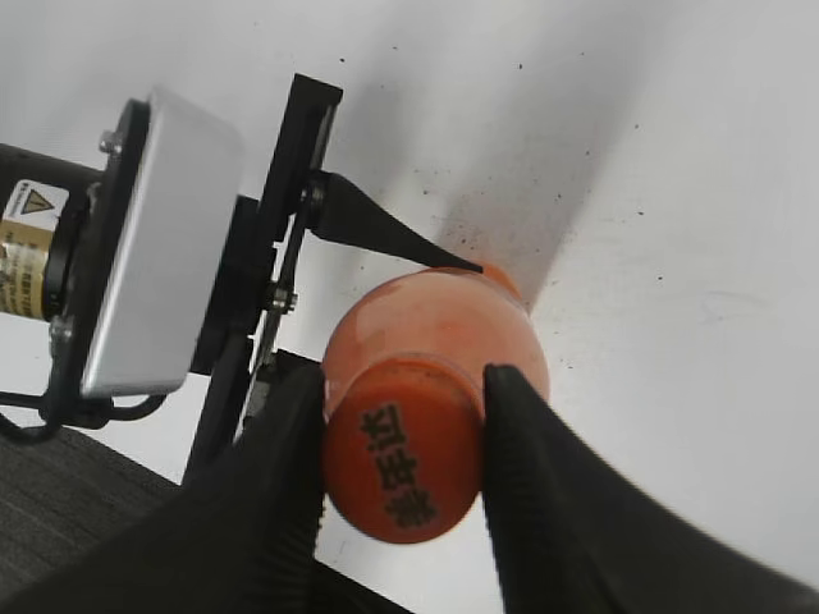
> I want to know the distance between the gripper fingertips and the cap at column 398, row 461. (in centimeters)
roughly 1.5 cm
